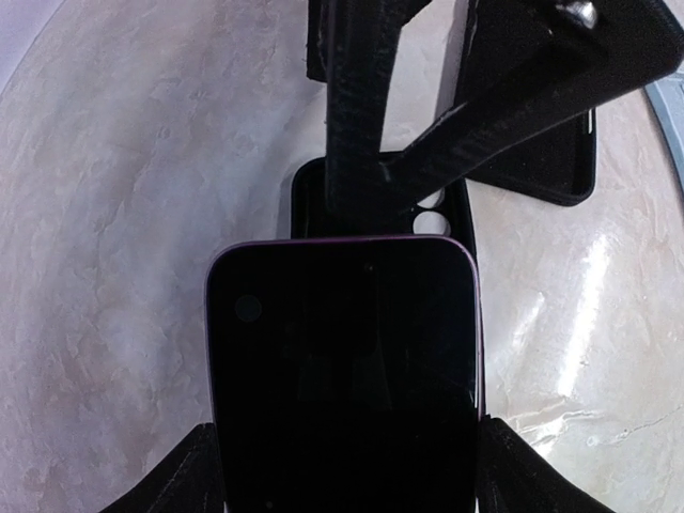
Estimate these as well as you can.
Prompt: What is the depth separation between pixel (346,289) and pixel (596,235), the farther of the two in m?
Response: 0.064m.

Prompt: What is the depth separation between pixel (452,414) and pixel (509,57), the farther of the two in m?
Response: 0.083m.

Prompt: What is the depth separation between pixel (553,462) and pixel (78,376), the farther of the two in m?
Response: 0.025m.

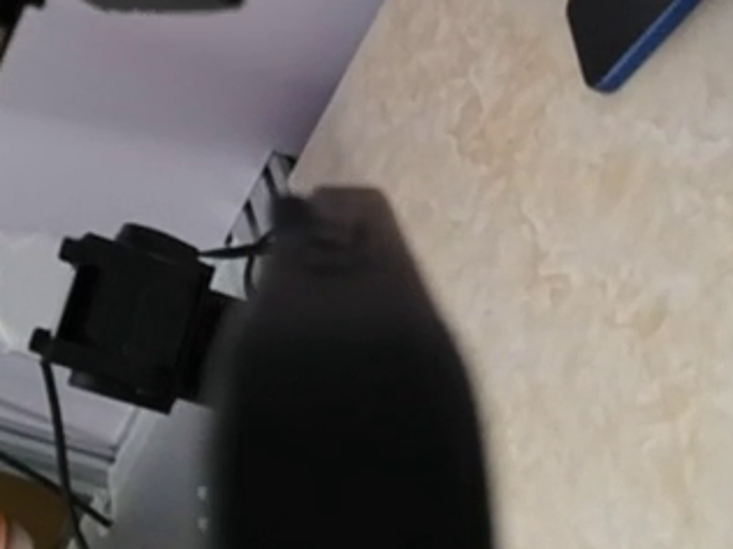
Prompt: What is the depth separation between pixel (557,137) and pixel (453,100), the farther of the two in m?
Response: 0.099m.

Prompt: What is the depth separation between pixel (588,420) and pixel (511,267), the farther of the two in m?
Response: 0.081m.

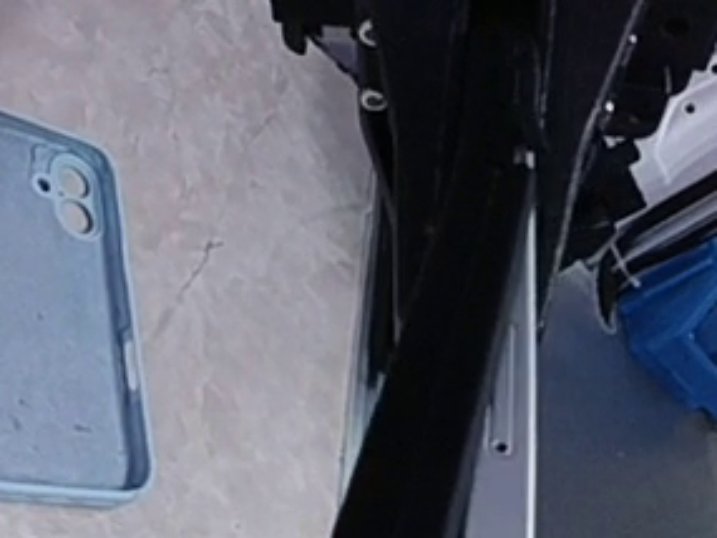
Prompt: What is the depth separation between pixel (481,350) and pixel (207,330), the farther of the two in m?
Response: 0.282m.

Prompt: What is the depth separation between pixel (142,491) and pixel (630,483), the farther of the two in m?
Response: 0.353m.

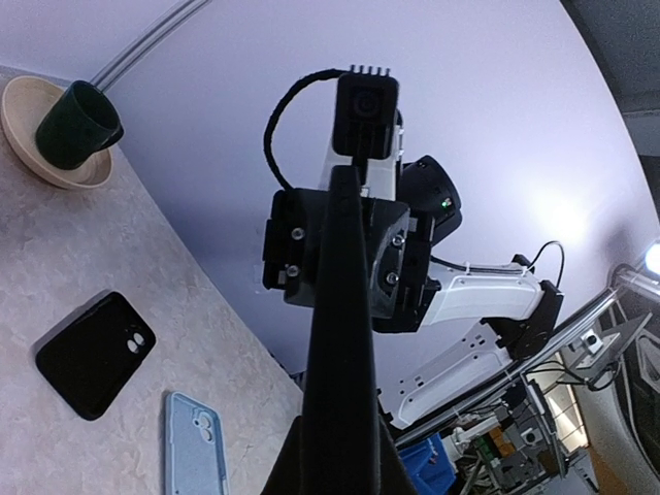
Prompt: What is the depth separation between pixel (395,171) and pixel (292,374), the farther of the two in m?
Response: 0.503m.

